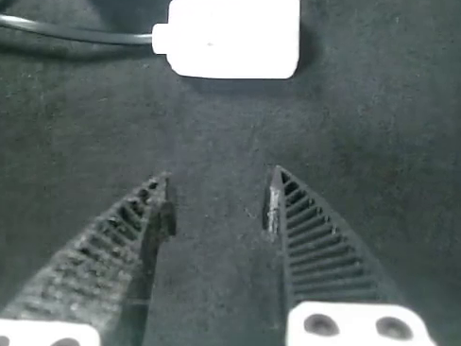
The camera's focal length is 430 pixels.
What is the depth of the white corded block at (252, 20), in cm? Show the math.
True size ≈ 4.9 cm
Endpoints: (168, 20), (299, 20)
Size in pixels = 299 - 168 = 131 px
Depth = focal length · true size / size in pixels = 430 · 4.9 / 131 = 16.1 cm
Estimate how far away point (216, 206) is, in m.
0.17
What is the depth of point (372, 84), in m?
0.17
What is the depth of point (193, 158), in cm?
17.2
